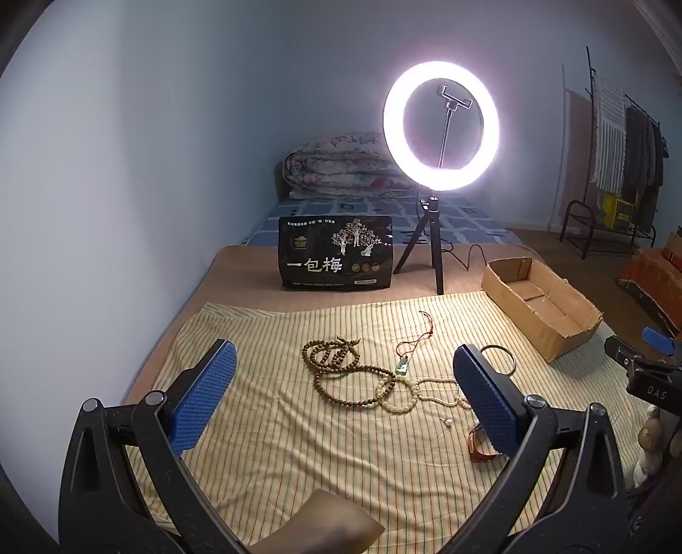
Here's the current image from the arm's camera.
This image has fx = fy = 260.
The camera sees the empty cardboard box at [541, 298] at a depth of 48 centimetres.
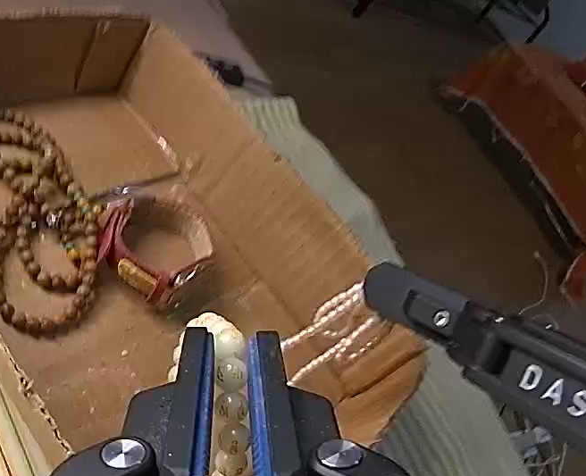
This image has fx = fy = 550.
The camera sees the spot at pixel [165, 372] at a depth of 25 centimetres.
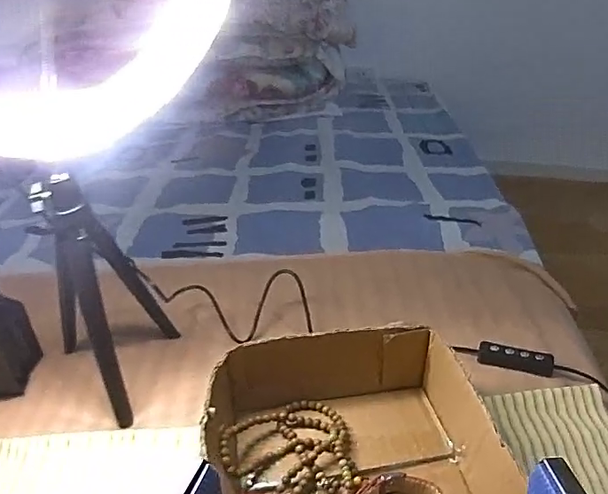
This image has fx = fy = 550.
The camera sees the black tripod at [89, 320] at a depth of 41 centimetres.
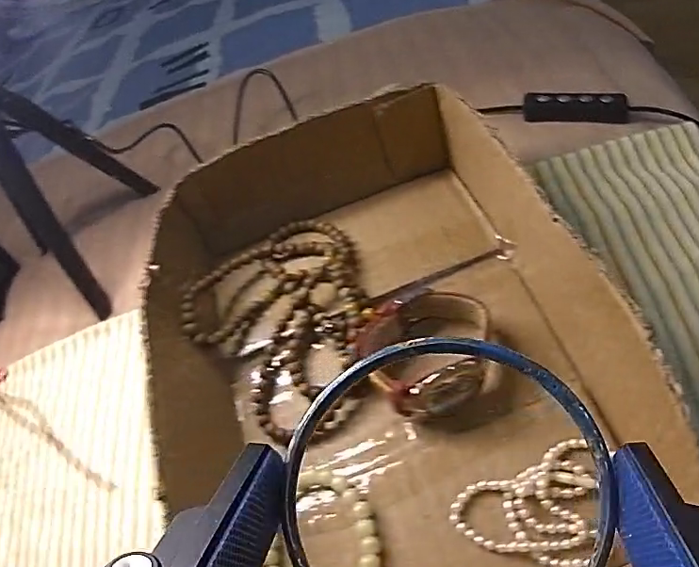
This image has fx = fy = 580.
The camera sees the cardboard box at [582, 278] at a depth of 21 centimetres.
